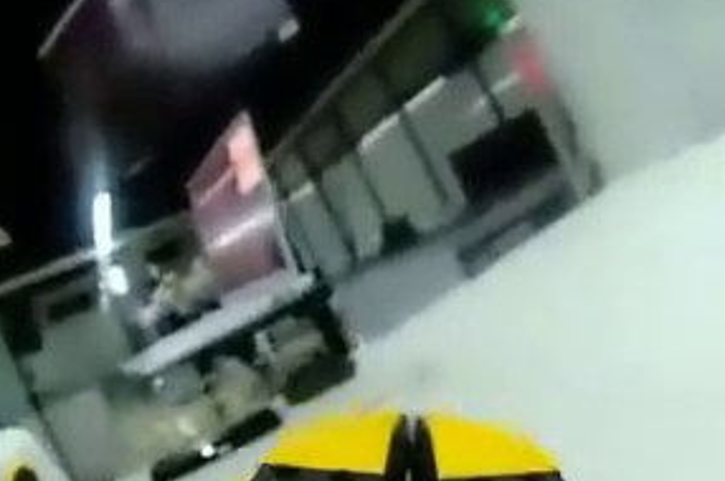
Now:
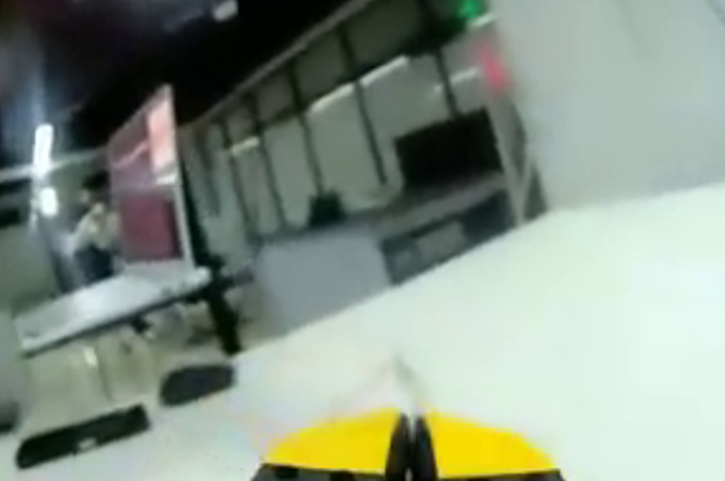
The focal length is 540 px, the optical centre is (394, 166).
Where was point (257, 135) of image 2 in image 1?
[313, 179]
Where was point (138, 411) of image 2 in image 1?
[267, 413]
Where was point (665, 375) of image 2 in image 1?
out of view
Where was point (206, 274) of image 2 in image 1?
[310, 281]
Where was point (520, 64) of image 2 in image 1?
[556, 58]
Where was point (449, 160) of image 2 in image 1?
[508, 164]
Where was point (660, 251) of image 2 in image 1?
[724, 177]
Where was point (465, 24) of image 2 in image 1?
[495, 31]
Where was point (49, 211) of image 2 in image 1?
[119, 289]
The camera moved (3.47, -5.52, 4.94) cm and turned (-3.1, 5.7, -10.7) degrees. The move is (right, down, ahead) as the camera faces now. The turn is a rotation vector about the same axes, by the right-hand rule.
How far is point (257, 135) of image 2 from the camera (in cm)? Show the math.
In image 1: (313, 179)
Lens distortion: small
Without the rotation = (313, 179) rotated by (3.1, -5.7, 10.7) degrees = (259, 129)
Shift in y = 129 - 135 = -6 px, too small to triangulate
Depth ≈ 563.4 cm
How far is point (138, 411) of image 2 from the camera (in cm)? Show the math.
In image 1: (267, 413)
Lens distortion: too large to triangulate
Depth ≈ 50.4 cm
